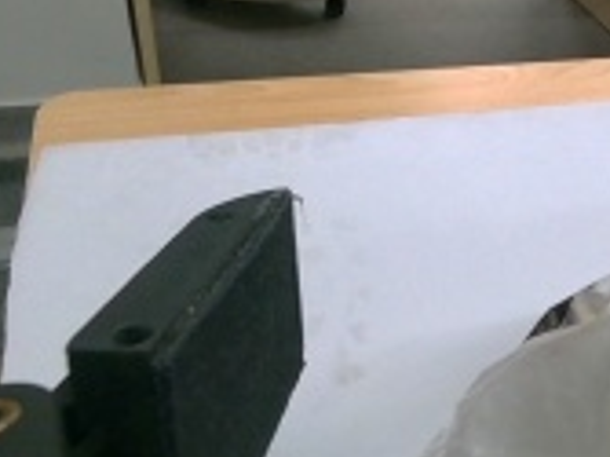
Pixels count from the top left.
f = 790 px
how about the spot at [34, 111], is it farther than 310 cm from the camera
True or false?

false

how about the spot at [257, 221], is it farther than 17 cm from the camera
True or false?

false

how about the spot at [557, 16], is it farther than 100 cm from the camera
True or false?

true

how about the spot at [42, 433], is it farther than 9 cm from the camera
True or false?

false

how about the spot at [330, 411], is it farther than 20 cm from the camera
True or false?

true

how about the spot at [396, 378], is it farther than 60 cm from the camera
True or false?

false

